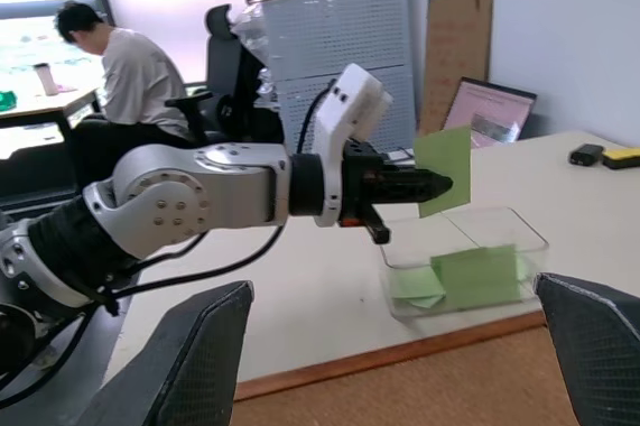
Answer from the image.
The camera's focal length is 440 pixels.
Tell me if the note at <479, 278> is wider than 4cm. Yes
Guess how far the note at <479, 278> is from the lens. 38.6cm
